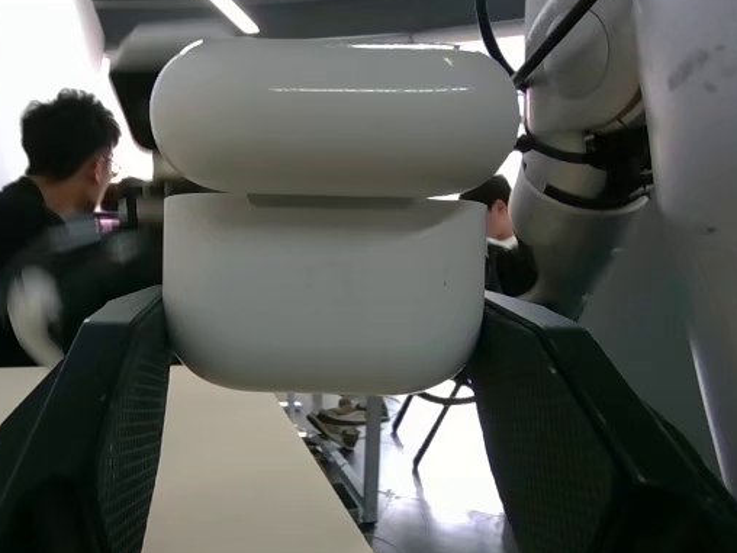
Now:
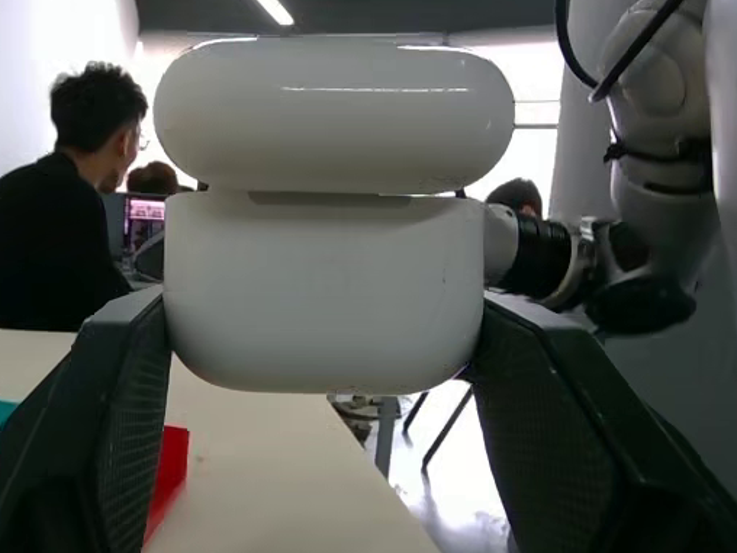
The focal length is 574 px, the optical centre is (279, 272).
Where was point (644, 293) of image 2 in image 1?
moved
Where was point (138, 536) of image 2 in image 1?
on the gripper
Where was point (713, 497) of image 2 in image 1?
on the gripper
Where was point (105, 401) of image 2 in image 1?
on the gripper
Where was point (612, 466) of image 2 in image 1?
on the gripper
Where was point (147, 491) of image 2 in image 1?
on the gripper
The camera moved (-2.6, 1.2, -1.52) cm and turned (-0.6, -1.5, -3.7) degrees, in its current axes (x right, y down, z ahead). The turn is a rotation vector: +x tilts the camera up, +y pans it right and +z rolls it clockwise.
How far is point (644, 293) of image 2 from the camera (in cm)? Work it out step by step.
Match in image 1: it moved, so can't triangulate
Estimated depth ≈ 33.5 cm
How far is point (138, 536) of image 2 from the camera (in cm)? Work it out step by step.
Match in image 1: it moves with the camera, so can't triangulate
Estimated depth ≈ 7.5 cm
